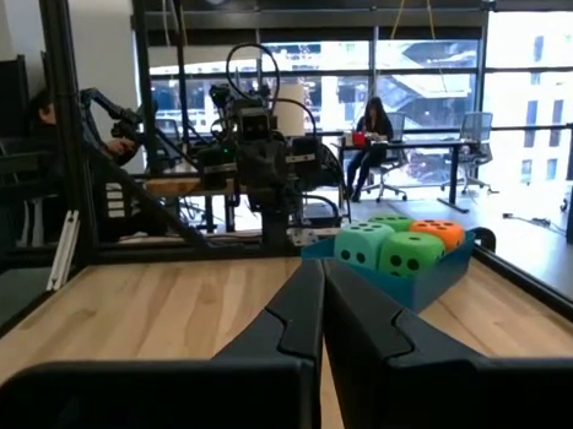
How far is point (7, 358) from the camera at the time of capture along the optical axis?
0.460 metres

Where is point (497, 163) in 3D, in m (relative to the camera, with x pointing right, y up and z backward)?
(2.578, 0.623, -4.855)

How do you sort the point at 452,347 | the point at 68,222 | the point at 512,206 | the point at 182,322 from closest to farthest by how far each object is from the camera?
the point at 452,347 < the point at 182,322 < the point at 68,222 < the point at 512,206

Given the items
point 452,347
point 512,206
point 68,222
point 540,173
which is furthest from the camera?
point 540,173

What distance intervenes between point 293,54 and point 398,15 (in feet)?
4.173

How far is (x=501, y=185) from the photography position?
489.8 cm

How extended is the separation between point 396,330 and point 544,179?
578.0cm

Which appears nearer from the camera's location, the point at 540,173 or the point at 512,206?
the point at 512,206

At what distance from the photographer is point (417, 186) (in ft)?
15.637

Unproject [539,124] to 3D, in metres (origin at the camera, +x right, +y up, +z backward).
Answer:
(3.042, 1.086, -4.762)

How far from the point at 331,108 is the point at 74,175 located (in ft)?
14.268

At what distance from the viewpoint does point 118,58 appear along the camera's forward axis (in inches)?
154.00

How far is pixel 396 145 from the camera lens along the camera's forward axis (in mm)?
4321

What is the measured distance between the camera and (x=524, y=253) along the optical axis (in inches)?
124.74

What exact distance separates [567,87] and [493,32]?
1105mm

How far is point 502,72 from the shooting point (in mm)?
4671

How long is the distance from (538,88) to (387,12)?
2010 mm

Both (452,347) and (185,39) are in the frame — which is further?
(185,39)

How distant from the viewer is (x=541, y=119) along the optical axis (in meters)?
4.746

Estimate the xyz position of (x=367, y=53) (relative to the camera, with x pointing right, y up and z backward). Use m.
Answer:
(0.944, 1.885, -4.657)

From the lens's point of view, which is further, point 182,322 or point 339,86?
point 339,86

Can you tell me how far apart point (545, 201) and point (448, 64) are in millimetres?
1907

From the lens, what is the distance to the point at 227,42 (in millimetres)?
4602
